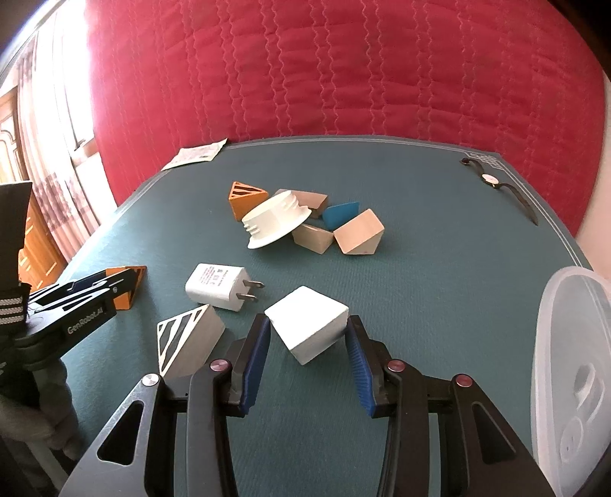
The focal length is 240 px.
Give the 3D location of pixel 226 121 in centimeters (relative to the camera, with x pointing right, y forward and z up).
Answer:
(-17.6, 44.0, 31.6)

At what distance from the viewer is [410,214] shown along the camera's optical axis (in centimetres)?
23.1

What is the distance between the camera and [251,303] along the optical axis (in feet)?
0.57

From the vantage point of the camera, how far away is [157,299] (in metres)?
0.18

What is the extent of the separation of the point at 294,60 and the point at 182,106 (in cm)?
28.1

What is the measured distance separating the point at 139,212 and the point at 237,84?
32.8 cm

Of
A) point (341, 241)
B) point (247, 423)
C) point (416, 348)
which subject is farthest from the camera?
point (341, 241)

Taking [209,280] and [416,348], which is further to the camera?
[209,280]

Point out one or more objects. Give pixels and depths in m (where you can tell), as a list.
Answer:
- tilted white block (307, 329): 0.107 m
- translucent plastic lid (569, 382)

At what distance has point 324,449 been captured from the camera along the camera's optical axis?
99 millimetres

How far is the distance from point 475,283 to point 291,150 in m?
0.35

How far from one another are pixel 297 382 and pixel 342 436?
0.04 meters

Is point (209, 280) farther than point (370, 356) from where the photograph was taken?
Yes

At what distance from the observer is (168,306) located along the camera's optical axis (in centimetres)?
17.8

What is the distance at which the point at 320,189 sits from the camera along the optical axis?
0.28 meters

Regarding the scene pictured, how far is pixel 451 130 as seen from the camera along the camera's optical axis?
0.37 metres

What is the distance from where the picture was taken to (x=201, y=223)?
26.0 centimetres

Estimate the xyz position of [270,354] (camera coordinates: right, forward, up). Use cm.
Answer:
(-2.3, 14.4, -5.8)
